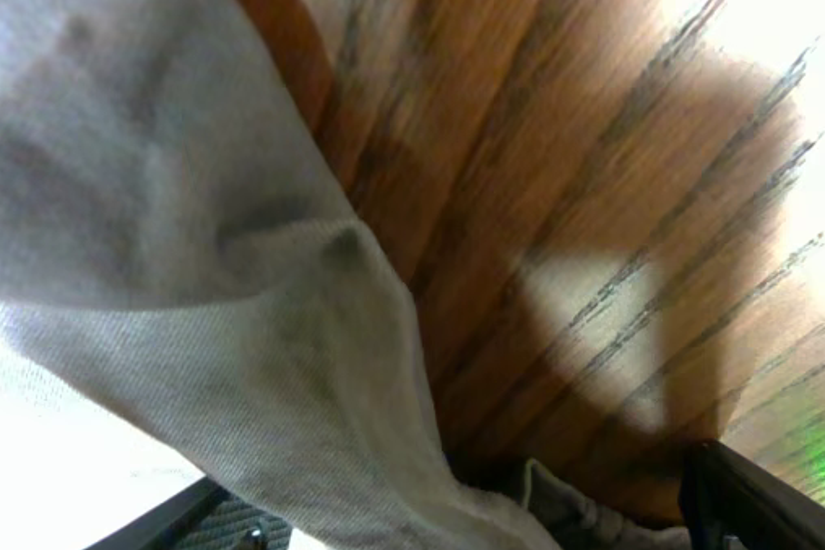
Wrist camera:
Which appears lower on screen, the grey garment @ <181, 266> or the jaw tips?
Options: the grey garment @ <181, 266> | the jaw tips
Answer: the jaw tips
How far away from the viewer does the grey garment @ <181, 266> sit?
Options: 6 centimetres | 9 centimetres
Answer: 6 centimetres
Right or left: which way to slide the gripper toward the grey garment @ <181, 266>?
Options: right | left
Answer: left
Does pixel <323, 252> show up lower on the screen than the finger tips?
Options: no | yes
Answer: no
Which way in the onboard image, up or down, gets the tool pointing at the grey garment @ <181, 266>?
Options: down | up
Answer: up
